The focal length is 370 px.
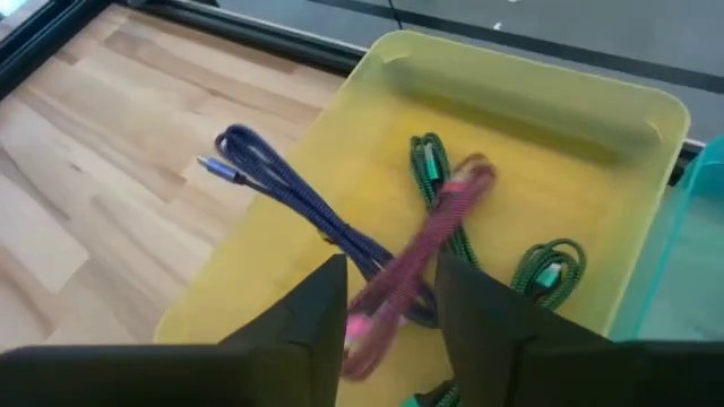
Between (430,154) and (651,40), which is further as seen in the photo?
(651,40)

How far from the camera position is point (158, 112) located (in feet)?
1.246

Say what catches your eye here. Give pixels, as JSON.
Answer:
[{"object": "red USB cable", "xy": [413, 262]}, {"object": "blue cable", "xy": [296, 196]}]

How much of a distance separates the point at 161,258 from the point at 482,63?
0.925 feet

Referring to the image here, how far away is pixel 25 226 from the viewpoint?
0.346m

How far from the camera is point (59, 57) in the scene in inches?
18.70

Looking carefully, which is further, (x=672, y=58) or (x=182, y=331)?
(x=672, y=58)

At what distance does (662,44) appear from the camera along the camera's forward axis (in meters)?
1.317

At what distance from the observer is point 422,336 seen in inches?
8.79

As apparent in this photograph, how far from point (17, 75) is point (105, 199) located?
28.1 centimetres

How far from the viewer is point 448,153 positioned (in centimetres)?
27.7

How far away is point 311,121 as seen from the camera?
32.7 cm

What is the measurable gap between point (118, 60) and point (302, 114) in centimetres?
28.0

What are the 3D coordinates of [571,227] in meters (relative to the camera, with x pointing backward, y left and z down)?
(-0.232, -0.135, 0.014)

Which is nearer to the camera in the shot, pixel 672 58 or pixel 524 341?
pixel 524 341

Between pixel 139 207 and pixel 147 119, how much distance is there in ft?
0.357

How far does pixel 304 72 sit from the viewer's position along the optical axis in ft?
1.175

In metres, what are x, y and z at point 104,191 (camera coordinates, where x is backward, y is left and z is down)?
(-0.344, 0.240, -0.014)
